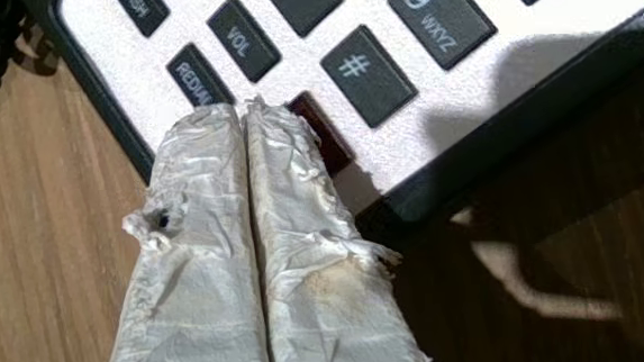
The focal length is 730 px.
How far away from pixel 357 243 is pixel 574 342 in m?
0.081

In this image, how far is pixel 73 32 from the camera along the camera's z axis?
5.85 inches

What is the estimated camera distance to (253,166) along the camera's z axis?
10.8 cm

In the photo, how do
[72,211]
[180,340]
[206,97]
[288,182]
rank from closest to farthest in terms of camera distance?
[180,340] < [288,182] < [206,97] < [72,211]

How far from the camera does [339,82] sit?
5.00 inches

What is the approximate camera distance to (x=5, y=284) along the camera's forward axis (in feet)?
0.650

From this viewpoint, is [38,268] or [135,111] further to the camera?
[38,268]

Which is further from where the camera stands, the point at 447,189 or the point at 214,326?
the point at 447,189

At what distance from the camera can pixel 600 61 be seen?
0.370 feet

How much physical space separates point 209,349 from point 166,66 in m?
0.076

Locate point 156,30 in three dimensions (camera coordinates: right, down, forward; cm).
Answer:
(-3.3, -3.0, 14.0)

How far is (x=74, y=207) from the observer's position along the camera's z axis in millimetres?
189

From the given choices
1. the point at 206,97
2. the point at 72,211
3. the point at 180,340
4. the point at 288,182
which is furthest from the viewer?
the point at 72,211

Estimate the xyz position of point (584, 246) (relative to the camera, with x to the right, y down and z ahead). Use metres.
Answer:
(0.051, 0.013, 0.156)

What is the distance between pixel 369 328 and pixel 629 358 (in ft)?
0.297

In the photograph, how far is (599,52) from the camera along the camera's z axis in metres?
0.113

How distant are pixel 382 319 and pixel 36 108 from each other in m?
0.139

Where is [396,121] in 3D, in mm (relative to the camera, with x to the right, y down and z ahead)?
(11, -10, 125)

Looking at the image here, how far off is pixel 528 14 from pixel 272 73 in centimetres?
4.3

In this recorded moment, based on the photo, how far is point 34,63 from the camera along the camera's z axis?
7.43 inches

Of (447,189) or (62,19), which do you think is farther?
(62,19)

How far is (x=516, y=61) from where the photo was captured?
117 mm

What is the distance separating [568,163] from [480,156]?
41 mm
